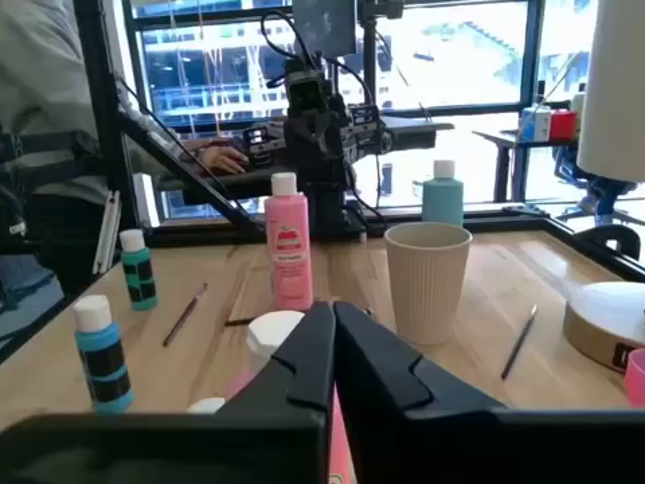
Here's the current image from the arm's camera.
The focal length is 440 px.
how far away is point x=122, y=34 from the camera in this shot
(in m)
3.397
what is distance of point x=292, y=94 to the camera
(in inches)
23.1
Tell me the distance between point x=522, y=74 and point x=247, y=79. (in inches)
88.0
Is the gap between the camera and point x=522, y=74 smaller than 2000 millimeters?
No
